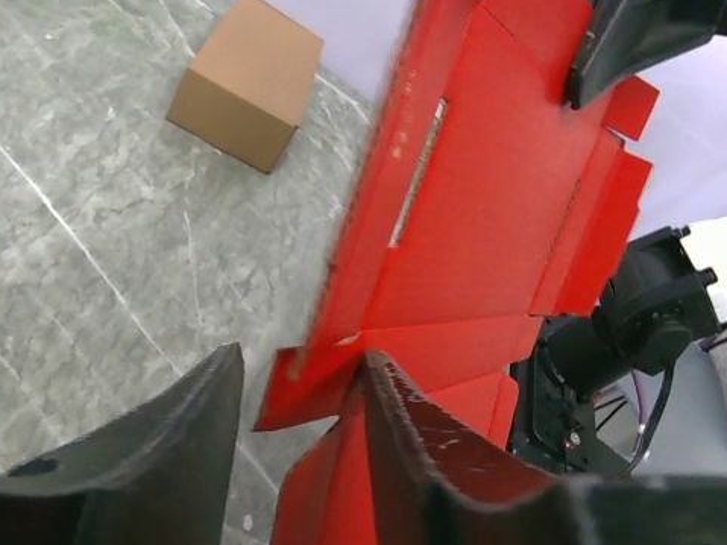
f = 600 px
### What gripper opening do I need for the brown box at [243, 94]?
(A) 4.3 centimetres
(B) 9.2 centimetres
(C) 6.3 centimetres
B

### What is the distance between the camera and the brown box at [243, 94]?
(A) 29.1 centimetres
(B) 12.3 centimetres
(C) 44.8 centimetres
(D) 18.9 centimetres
C

